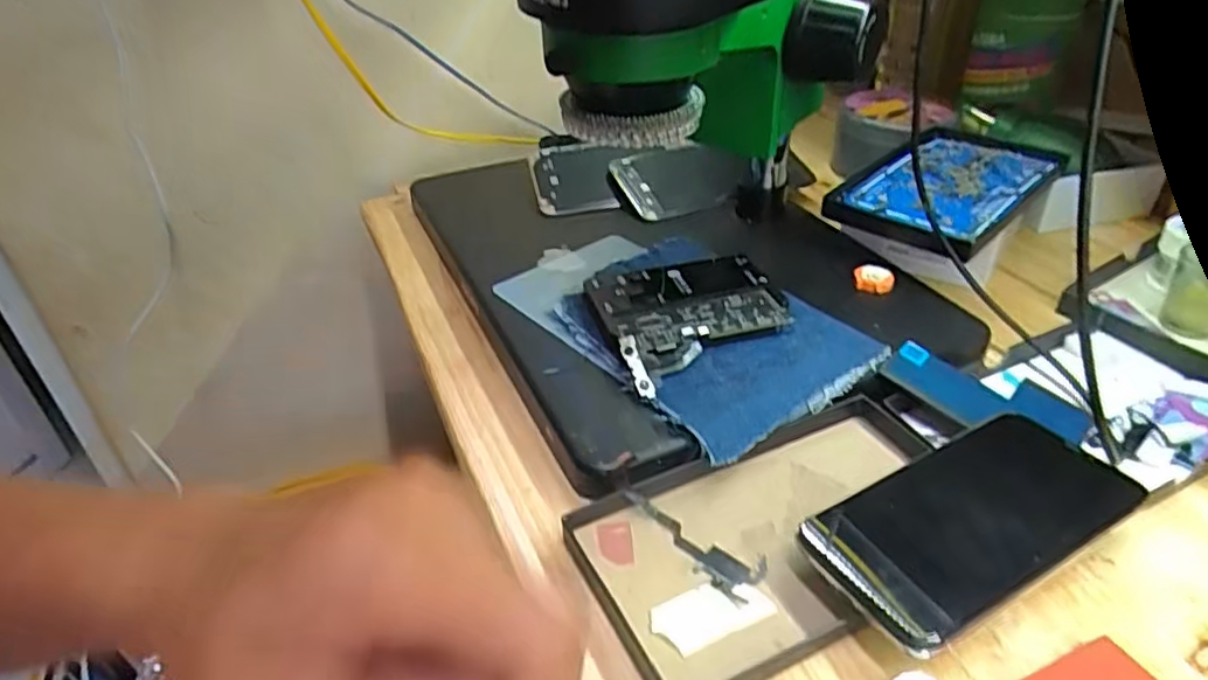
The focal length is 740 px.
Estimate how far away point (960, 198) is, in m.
0.48
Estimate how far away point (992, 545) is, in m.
0.29
